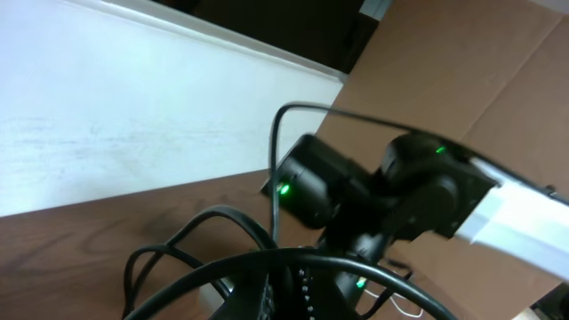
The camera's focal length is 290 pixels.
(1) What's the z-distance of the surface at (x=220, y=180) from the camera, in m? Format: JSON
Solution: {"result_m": 0.824}
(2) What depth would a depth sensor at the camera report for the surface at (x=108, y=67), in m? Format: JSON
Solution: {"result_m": 0.430}
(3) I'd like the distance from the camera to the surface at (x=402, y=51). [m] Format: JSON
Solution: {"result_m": 0.902}
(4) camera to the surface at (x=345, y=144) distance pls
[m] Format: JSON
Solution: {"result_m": 1.047}
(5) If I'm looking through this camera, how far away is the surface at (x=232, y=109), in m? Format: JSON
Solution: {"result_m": 0.690}
